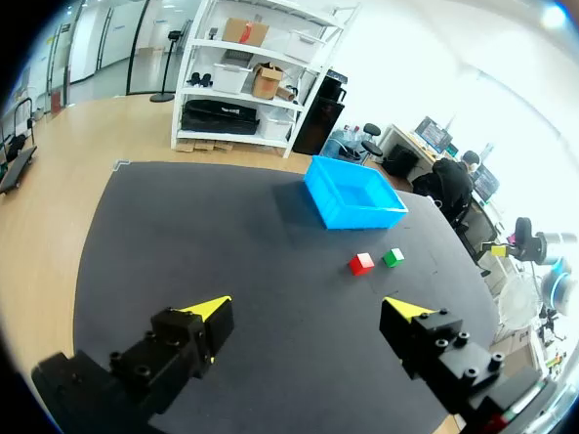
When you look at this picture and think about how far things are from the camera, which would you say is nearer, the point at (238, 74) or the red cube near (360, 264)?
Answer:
the red cube near (360, 264)
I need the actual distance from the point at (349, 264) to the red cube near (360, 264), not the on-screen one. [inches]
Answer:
1.2 in
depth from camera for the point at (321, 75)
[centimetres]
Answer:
145.6 cm
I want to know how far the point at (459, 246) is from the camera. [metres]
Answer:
0.631 m
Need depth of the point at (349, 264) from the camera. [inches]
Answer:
14.4 in
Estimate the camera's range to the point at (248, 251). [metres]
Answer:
0.311 m
